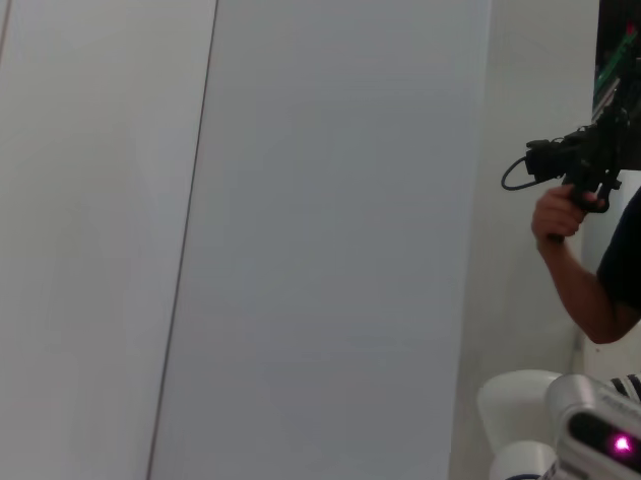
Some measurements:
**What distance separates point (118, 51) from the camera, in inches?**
Somewhere near 26.6 in.

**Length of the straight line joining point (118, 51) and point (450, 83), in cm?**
They're about 44.3 cm apart.

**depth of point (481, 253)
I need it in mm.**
Somewhere near 1613 mm.

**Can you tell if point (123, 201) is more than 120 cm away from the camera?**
no

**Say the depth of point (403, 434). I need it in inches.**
Looks like 31.3 in.

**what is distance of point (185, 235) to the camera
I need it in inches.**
Somewhere near 34.6 in.

